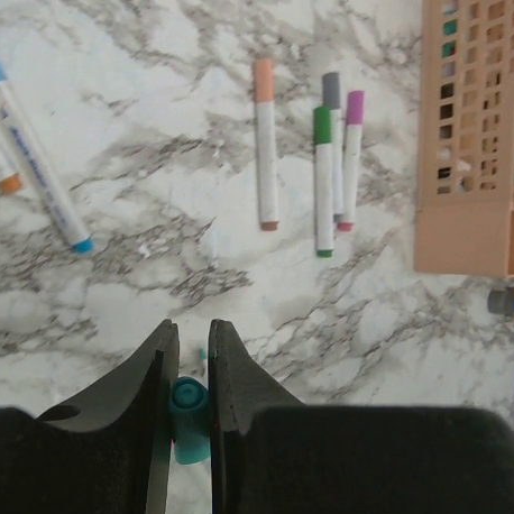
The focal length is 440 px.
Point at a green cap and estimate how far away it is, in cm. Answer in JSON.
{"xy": [322, 112], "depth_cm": 35.4}
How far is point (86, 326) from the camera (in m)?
0.253
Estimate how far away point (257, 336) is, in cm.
33.4
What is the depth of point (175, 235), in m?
0.286
